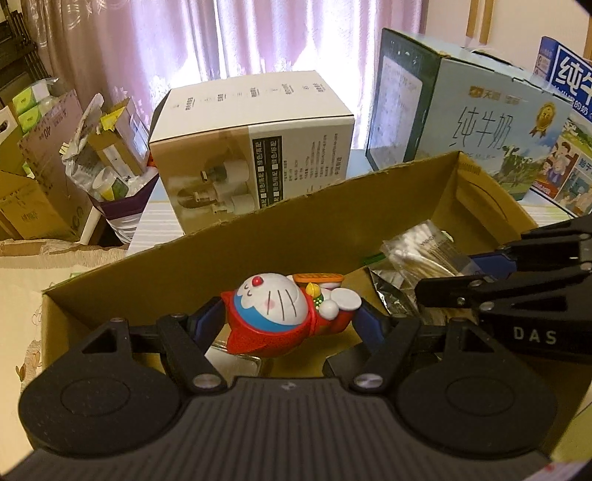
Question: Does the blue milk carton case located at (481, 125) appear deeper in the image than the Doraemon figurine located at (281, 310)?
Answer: Yes

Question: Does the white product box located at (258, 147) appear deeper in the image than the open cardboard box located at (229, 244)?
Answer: Yes

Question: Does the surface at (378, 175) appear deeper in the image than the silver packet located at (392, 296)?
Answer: No

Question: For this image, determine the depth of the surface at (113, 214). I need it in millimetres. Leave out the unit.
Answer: 685

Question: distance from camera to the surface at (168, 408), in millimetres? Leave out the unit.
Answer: 47

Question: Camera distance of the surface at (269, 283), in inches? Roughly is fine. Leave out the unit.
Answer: 5

